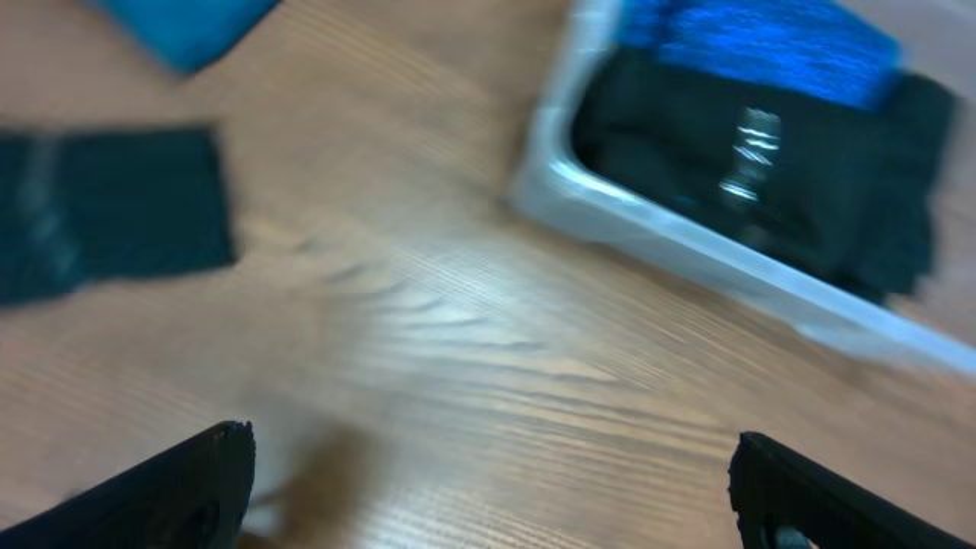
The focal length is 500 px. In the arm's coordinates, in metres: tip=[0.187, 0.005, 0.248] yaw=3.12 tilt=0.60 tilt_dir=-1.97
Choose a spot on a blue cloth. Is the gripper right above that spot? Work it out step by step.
Blue cloth: pixel (188, 29)
Spot straight below the gripper: (398, 359)
Gap right in the picture ≈ -0.134 m
Gap up in the picture ≈ 0.203 m
Picture right, in the arm's axes = (cos(yaw), sin(yaw)) = (cos(3.12), sin(3.12)) = (-1.000, 0.022)
Picture up, in the arm's axes = (-sin(yaw), cos(yaw)) = (-0.022, -1.000)
Move = gap right · picture right + gap up · picture up = -0.134 · (-1.000, 0.022) + 0.203 · (-0.022, -1.000) = (0.130, -0.206) m
Goal = tip + move = (0.187, 0.005) + (0.130, -0.206) = (0.317, -0.201) m
Length of the move = √(0.130² + (-0.206)²) = 0.244 m
Lined up (within 0.02 m)? 0.244 ≥ 0.02, so no
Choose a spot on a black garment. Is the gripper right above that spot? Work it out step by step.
Black garment: pixel (113, 199)
Spot straight below the gripper: (398, 359)
Gap right in the picture ≈ -0.171 m
Gap up in the picture ≈ 0.096 m
Picture right, in the arm's axes = (cos(yaw), sin(yaw)) = (cos(3.12), sin(3.12)) = (-1.000, 0.022)
Picture up, in the arm's axes = (-sin(yaw), cos(yaw)) = (-0.022, -1.000)
Move = gap right · picture right + gap up · picture up = -0.171 · (-1.000, 0.022) + 0.096 · (-0.022, -1.000) = (0.169, -0.100) m
Goal = tip + move = (0.187, 0.005) + (0.169, -0.100) = (0.356, -0.095) m
Length of the move = √(0.169² + (-0.100)²) = 0.196 m
Lined up (within 0.02 m)? 0.196 ≥ 0.02, so no
